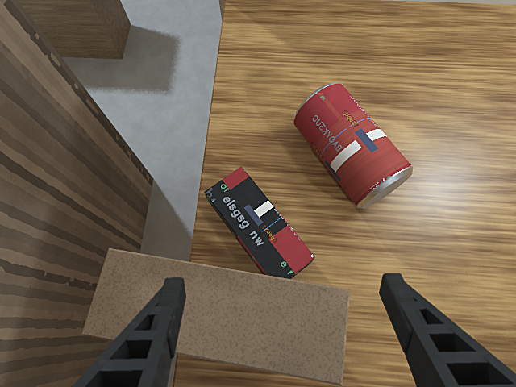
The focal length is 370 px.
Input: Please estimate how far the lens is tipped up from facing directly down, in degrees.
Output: 20°
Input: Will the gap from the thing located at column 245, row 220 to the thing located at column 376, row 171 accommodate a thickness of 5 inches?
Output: nope
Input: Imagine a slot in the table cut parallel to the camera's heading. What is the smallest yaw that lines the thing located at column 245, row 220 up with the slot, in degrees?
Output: 33°
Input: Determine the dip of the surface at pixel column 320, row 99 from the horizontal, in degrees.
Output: 17°
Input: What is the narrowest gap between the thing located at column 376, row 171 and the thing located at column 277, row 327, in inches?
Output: 4 inches
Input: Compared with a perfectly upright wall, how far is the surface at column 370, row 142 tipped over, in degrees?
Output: 86°
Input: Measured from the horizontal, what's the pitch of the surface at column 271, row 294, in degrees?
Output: 0°
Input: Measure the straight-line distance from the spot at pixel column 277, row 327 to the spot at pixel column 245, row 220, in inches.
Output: 8 inches
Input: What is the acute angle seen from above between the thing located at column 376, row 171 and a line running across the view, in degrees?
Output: 58°
